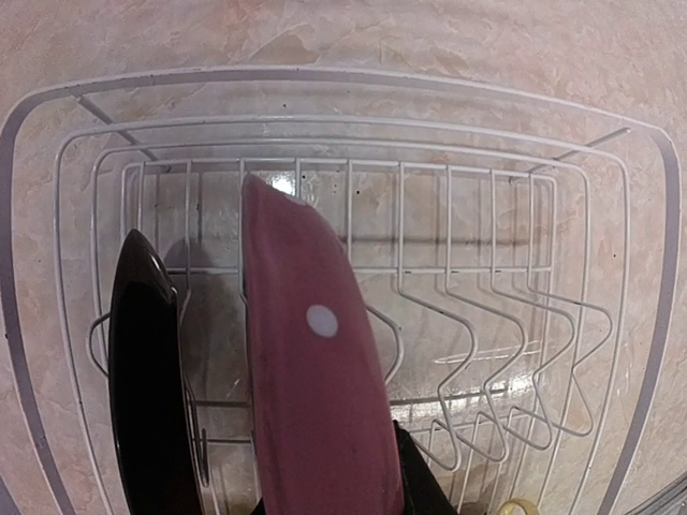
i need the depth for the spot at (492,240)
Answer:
24.8 centimetres
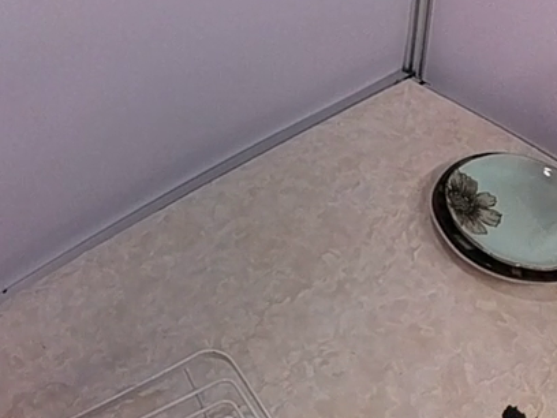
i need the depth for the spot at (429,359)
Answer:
44.8 centimetres
